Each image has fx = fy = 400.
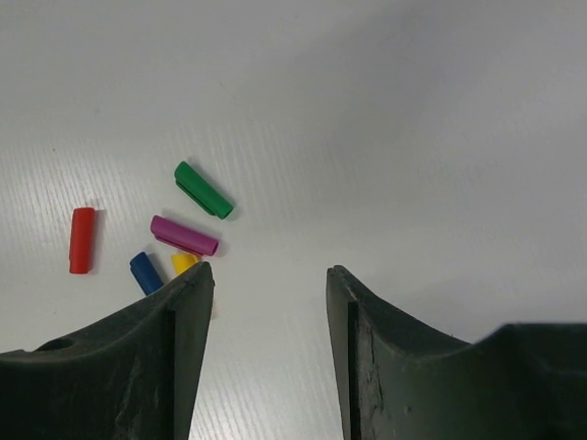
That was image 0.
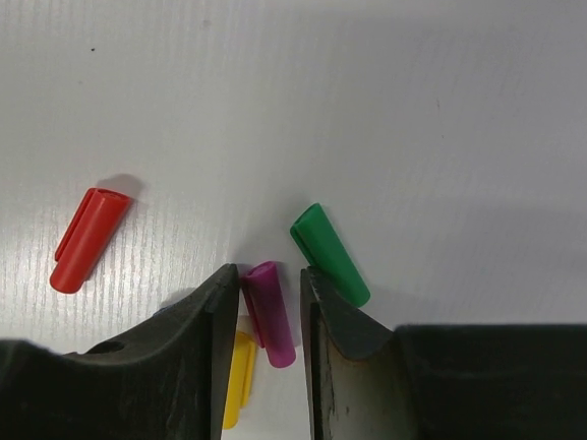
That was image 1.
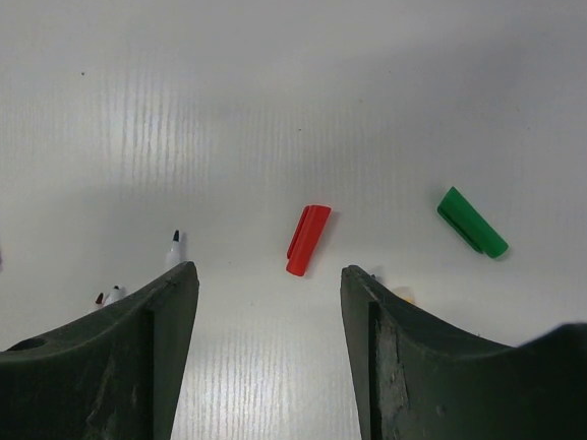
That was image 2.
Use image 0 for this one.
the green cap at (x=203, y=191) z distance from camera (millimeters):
239
